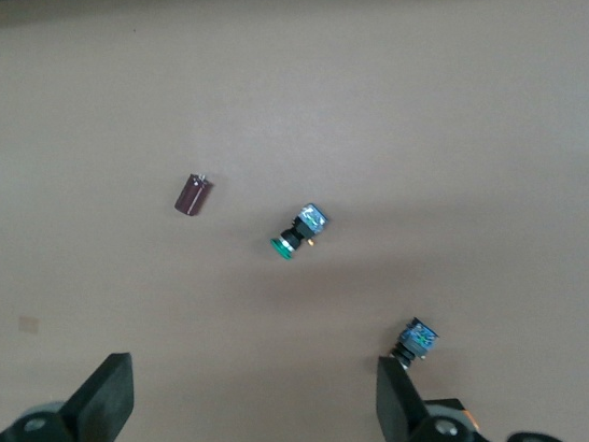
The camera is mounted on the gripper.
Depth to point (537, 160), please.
0.559 metres
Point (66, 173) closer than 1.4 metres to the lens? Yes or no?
yes
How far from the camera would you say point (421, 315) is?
0.588 metres
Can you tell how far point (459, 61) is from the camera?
0.545 metres
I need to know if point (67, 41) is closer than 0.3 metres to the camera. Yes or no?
no
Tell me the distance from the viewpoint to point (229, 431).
0.617 metres
